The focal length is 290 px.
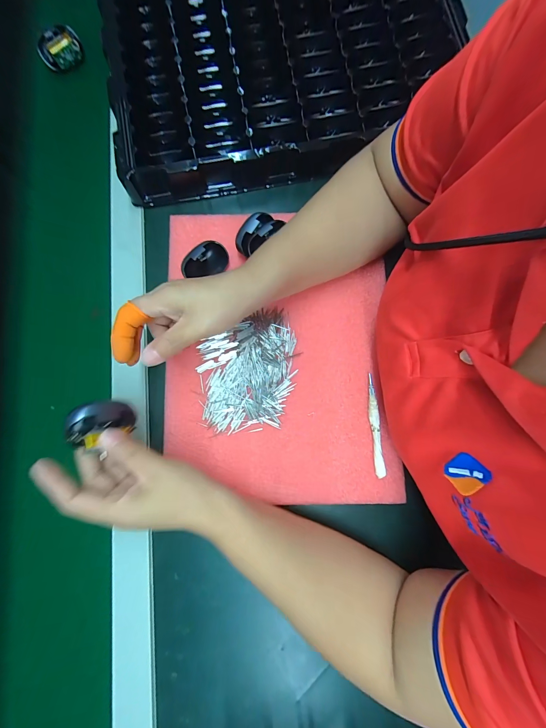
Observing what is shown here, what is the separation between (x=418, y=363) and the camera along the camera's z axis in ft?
0.762

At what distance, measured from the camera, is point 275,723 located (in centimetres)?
29.1

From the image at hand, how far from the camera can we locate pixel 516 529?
0.163 metres

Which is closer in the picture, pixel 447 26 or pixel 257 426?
pixel 257 426

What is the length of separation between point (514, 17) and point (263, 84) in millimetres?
339

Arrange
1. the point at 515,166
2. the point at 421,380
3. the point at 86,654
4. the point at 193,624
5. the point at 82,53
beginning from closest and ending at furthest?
the point at 515,166 < the point at 421,380 < the point at 193,624 < the point at 82,53 < the point at 86,654

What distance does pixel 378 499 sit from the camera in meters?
0.307

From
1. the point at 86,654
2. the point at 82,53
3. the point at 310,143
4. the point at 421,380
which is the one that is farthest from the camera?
the point at 86,654

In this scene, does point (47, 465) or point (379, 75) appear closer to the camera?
point (47, 465)

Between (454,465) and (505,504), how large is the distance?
0.115ft

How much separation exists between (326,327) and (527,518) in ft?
0.766

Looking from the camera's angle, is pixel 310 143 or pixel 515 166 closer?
pixel 515 166

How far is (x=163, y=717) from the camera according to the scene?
0.281 metres

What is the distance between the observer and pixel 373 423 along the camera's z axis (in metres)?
0.313

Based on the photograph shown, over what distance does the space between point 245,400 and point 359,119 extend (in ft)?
1.230

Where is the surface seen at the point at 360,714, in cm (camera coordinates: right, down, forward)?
(8.8, 35.1, 28.7)

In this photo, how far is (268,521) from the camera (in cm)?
26.9

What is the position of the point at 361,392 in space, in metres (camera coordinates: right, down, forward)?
(0.100, 0.032, 0.326)

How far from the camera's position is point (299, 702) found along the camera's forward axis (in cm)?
28.8

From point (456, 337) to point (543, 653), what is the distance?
17.6 cm

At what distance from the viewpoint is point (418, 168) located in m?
0.244

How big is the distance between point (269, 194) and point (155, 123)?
177 mm

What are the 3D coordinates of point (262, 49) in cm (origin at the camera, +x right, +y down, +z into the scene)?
(-1.5, -44.3, 40.4)
